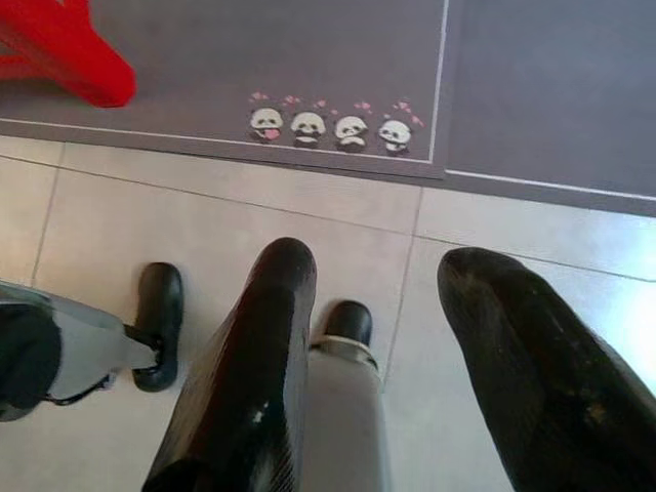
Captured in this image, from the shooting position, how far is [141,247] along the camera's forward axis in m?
0.668

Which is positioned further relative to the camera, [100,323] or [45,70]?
[45,70]

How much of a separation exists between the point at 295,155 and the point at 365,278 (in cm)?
22.1

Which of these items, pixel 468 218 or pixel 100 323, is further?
pixel 468 218

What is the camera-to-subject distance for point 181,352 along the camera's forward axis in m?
0.658

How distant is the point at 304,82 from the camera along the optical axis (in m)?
0.654

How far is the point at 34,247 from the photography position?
0.681 metres

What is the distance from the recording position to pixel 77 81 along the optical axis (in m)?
0.623

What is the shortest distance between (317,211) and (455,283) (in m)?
0.559

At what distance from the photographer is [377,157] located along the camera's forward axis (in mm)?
652

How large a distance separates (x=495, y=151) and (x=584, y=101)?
15.9 cm

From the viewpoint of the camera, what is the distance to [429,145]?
642 mm

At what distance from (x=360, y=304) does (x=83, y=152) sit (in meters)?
0.516

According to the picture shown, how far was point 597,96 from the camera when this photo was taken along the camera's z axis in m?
0.650

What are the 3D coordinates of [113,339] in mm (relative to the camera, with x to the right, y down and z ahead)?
(-231, 106, 444)

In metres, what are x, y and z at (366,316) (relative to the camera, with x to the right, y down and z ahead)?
(0.056, 0.110, 0.609)

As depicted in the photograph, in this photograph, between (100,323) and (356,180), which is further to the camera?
(356,180)

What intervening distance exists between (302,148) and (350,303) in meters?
0.253

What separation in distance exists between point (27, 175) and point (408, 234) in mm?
627

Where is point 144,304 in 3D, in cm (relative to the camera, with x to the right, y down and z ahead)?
(-26.7, 9.2, 60.1)

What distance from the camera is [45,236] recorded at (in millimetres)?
678
